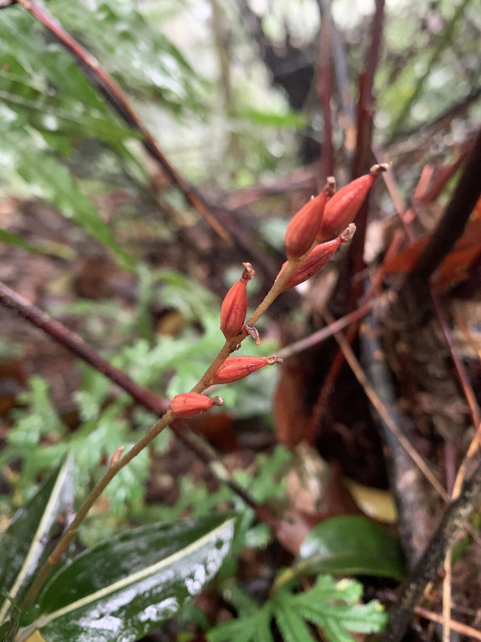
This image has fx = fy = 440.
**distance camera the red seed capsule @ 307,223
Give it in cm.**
6.0

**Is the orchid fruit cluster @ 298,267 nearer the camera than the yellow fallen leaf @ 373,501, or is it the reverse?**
orchid fruit cluster

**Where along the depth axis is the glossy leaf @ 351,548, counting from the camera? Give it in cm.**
11.3

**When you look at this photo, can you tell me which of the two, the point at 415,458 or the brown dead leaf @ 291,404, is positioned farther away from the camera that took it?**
brown dead leaf @ 291,404

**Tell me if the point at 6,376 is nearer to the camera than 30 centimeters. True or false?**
True.

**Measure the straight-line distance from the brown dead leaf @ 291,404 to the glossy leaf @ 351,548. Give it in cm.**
4.8

